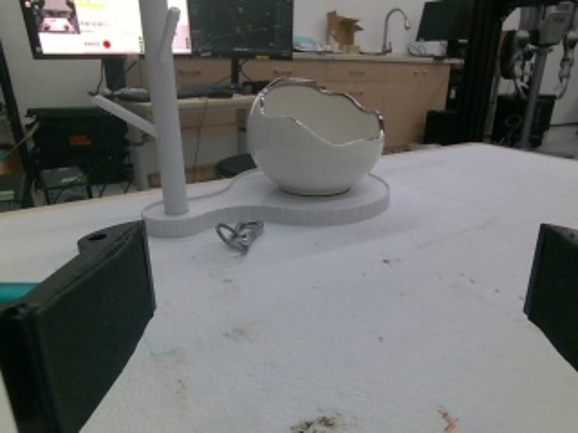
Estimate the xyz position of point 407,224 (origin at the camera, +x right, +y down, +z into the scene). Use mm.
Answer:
(109, 7, 356)

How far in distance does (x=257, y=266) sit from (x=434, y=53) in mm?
3560

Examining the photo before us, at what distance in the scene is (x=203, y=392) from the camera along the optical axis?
16.1 centimetres

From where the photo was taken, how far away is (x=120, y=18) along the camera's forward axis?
58.20 inches

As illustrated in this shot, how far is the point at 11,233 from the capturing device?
322 millimetres

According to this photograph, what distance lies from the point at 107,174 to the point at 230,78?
1049 millimetres

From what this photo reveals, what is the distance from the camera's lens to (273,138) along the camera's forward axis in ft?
1.145

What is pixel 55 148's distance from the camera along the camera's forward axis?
231.5 centimetres

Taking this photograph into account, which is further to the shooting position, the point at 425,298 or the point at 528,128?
the point at 528,128

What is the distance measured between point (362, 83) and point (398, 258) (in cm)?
279.8

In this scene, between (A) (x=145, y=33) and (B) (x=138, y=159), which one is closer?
(A) (x=145, y=33)

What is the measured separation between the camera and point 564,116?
4322 mm

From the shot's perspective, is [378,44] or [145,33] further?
[378,44]

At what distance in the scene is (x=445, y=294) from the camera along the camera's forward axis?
9.47 inches

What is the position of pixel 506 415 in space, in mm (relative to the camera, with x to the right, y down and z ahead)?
(86, 78, 150)

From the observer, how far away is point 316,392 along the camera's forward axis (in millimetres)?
162

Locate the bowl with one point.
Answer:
[315, 136]

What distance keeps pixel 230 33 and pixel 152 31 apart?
151.2 cm
